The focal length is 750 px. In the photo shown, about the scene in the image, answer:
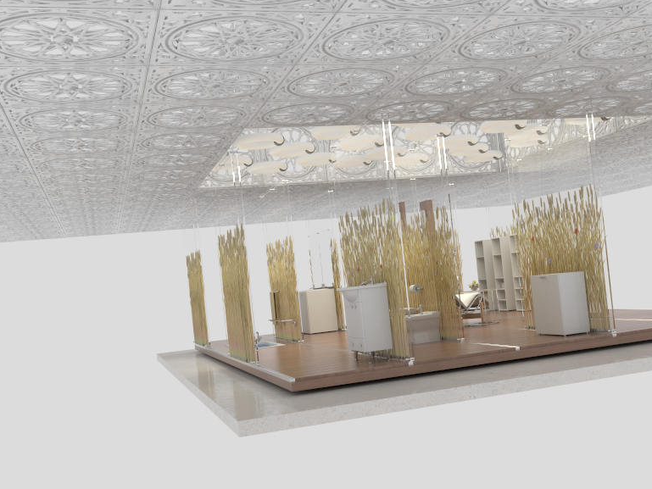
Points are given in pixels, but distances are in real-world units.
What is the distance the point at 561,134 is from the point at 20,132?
6110mm

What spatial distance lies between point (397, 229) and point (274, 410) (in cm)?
233

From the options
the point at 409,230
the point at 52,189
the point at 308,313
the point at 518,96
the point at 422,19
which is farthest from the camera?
the point at 308,313

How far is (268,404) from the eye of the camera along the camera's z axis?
685cm

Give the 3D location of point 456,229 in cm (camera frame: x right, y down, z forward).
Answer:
(256, -30, 1469)

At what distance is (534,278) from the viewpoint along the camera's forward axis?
29.9ft

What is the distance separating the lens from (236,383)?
877 cm

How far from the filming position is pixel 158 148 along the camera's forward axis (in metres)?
9.57

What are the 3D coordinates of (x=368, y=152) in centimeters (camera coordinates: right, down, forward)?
(46, -100, 820)

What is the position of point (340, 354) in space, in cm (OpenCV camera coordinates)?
(18, 136, 923)

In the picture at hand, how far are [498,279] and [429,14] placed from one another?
10.1 m

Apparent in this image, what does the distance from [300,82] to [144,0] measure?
2.44m

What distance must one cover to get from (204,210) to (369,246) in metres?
8.97

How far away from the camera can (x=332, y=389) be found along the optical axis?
7.41 m

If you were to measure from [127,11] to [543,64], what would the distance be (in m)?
4.13

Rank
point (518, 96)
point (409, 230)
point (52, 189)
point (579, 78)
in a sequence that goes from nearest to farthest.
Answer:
point (579, 78), point (518, 96), point (409, 230), point (52, 189)

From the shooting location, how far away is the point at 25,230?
17.3 m

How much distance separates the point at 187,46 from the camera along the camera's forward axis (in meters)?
5.88

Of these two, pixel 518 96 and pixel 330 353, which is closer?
pixel 518 96

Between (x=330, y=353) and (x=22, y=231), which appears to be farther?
(x=22, y=231)

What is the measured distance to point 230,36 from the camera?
5.72 meters

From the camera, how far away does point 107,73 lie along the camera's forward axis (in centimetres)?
632

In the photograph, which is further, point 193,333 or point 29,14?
point 193,333
